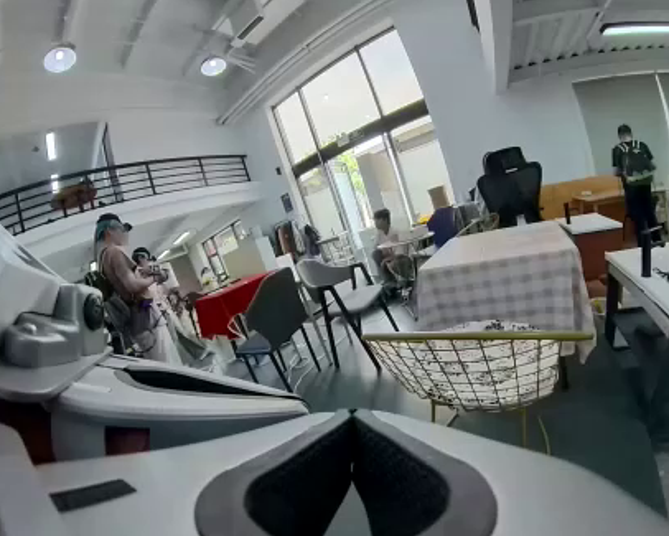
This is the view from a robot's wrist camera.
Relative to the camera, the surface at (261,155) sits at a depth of 5.93 m.
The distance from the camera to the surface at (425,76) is 3.63 m.
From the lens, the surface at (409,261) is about 2.77 m away.
